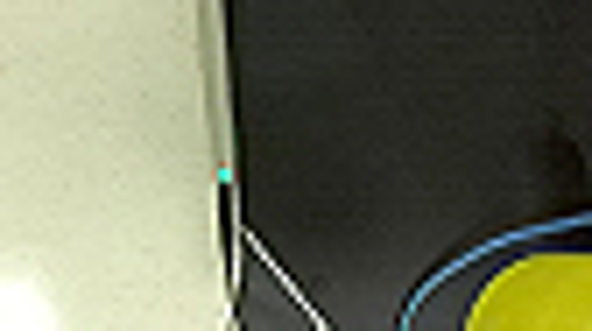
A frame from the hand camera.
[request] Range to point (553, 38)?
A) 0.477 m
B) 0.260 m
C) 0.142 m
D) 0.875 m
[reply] A
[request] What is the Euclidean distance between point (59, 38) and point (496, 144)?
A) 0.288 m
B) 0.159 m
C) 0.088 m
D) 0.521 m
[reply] D
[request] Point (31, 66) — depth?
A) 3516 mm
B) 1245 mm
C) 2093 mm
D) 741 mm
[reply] D
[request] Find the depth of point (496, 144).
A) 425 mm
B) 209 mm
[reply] A
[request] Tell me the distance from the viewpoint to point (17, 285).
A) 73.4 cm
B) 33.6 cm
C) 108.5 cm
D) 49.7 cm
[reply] A
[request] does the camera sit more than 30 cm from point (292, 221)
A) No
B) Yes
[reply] B
